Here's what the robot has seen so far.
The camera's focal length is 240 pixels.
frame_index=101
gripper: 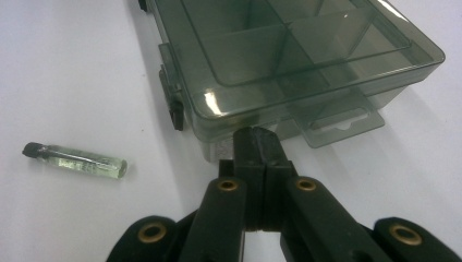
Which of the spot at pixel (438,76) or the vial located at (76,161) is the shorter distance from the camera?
vial located at (76,161)

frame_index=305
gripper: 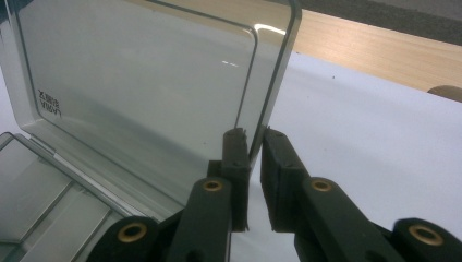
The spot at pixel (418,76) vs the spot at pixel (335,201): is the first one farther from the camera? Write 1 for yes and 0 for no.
1

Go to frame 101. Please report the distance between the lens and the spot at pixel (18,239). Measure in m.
0.11

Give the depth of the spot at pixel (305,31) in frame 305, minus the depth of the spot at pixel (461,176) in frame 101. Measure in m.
0.15

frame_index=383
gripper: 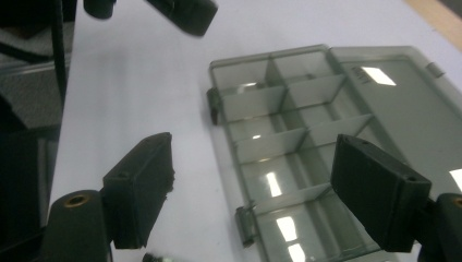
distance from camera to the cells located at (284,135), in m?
0.20

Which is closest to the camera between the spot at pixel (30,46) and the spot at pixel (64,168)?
spot at pixel (64,168)

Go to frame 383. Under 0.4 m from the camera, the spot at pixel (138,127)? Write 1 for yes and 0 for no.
1

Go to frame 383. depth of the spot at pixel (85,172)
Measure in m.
0.22

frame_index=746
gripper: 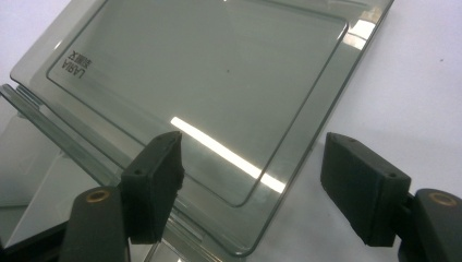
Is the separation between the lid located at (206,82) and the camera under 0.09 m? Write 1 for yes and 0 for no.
0

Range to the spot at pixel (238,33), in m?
0.15

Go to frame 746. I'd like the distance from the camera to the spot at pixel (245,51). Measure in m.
0.14

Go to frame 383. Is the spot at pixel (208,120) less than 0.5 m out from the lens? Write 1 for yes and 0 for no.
1

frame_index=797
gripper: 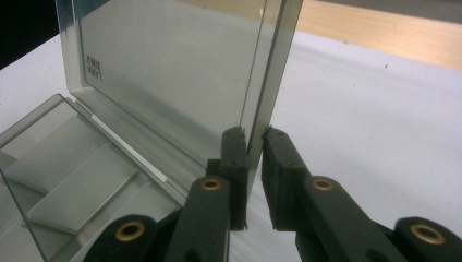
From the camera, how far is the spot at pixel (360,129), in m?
0.17

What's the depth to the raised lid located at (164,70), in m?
0.13

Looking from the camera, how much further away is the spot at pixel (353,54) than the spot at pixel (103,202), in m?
0.05

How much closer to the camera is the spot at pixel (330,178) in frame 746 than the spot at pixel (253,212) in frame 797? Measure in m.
0.07

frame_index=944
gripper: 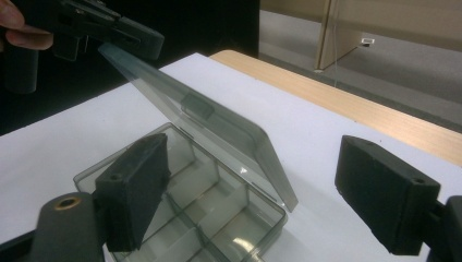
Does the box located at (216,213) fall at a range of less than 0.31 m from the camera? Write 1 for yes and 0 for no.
1

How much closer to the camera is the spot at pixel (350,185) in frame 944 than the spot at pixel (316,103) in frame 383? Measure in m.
0.17

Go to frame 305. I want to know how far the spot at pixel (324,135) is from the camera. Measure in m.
0.20

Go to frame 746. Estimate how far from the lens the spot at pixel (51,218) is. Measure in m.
0.11

